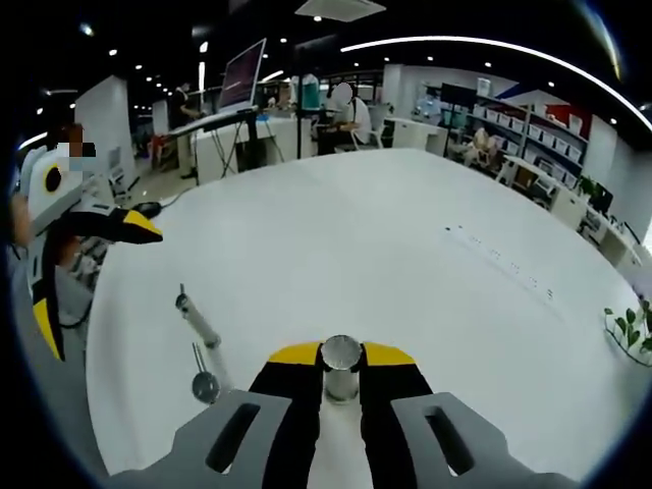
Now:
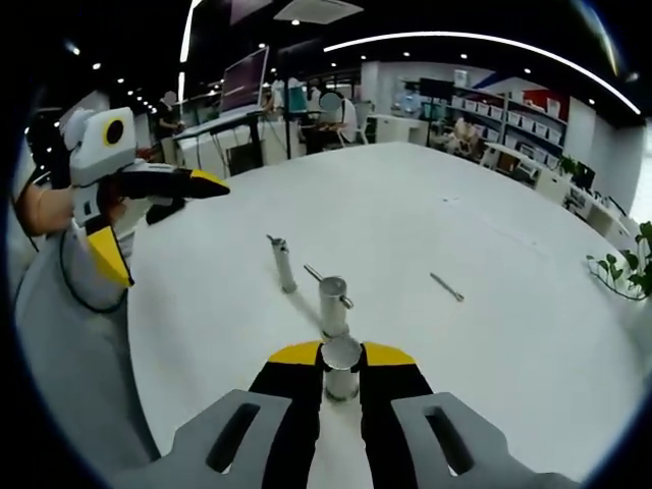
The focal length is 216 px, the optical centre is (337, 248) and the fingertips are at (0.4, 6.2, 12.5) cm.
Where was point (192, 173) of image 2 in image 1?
[126, 217]
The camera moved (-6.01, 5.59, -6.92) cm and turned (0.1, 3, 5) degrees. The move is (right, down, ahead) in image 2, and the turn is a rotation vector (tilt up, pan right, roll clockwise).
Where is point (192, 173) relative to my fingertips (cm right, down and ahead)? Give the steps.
Match in image 1: (126, 217)
Lens distortion: too large to triangulate
Depth ≈ 17.5 cm
Right of the camera ≈ -14.8 cm
Down from the camera ≈ -7.7 cm
From the fingertips = (right, down, depth) − fingertips = (-14.8, -7.7, 17.5) − (0.4, 6.2, 12.5) = (-15.2, -13.9, 5.0) cm
Between the fingers? no
